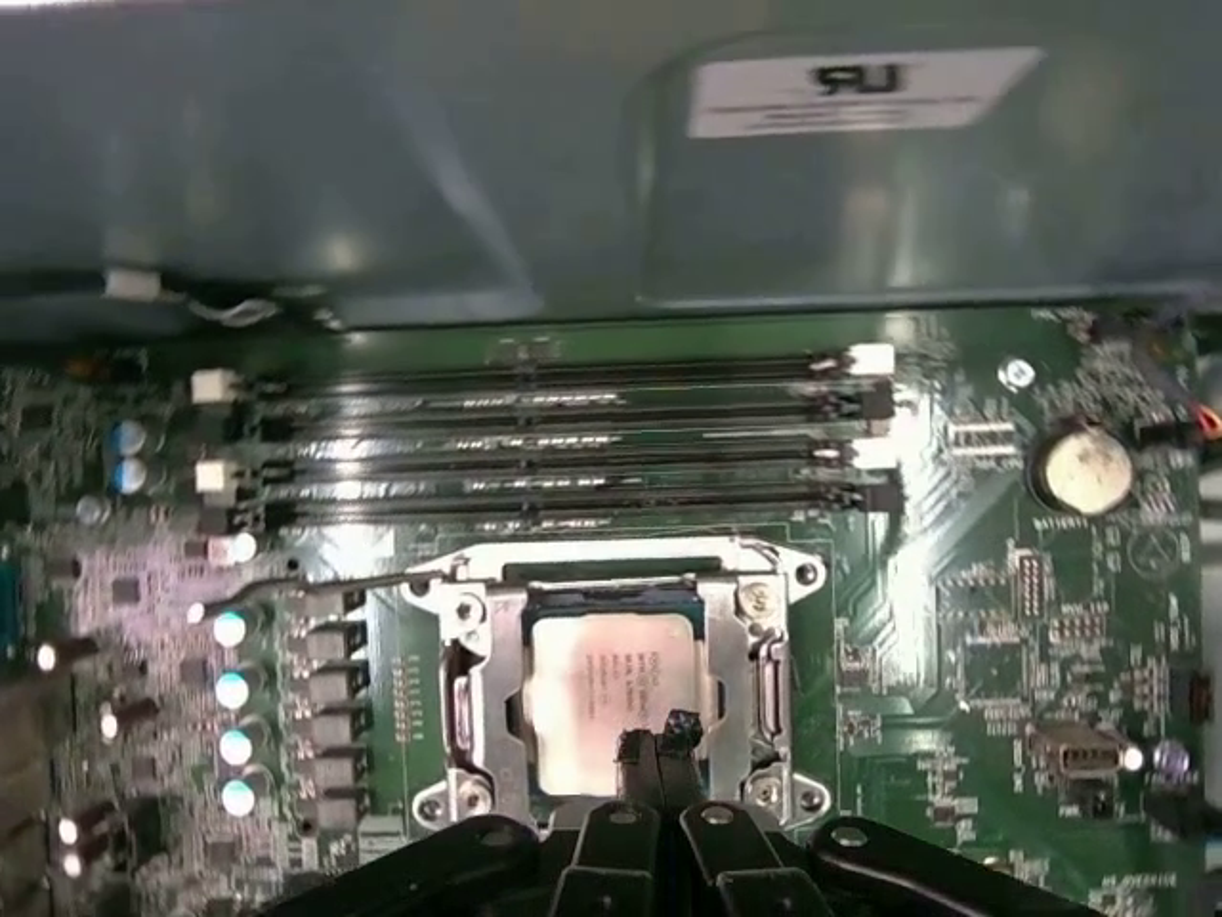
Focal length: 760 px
the coin battery at (1083,465) how wide
Tell me briefly.

Approximately 2.2 centimeters.

Tell me the distance from the viewpoint to the cpu at (606,681). Tell me briefly.

Roughly 17.8 centimeters from the viewpoint.

Tell me the distance between the cpu at (606,681) and the coin battery at (1083,465). Tell me briefly.

12.3 centimeters or so.

How far into the scene is the coin battery at (1083,465), counting from the camera? Answer in a sentence.

The camera is 17.6 centimeters from the coin battery at (1083,465).

